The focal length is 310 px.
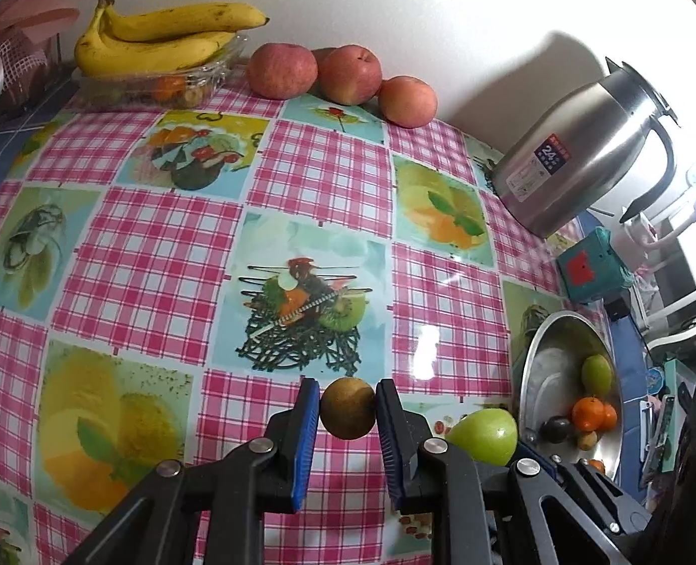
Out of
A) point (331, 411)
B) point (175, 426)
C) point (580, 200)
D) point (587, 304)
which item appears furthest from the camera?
point (587, 304)

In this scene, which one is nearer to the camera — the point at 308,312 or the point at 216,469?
the point at 216,469

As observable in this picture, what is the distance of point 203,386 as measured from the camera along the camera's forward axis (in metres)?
0.160

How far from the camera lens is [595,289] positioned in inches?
11.41

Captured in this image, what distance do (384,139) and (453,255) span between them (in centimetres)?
15.0

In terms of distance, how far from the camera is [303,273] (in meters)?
0.213

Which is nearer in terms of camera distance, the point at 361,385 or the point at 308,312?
the point at 361,385

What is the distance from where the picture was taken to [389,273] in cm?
23.8

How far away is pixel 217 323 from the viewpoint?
7.05 inches

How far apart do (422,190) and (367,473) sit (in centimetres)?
25.6

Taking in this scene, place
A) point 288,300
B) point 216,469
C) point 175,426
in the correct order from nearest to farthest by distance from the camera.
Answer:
point 216,469
point 175,426
point 288,300

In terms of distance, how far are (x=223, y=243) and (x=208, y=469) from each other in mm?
165

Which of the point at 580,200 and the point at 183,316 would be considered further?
the point at 580,200

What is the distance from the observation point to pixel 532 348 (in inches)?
8.51

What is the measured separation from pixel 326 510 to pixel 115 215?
0.833ft

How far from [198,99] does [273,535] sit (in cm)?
37.3

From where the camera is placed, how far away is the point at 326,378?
0.612 ft

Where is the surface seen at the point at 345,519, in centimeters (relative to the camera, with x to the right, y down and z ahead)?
(-0.1, 14.5, 14.9)

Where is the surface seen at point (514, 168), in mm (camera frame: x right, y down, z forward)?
(206, -145, 326)

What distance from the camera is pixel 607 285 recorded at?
0.274m

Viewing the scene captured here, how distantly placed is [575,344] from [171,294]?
15.46 inches

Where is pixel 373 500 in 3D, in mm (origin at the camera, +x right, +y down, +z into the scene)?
(17, 138, 160)

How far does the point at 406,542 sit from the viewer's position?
0.150m
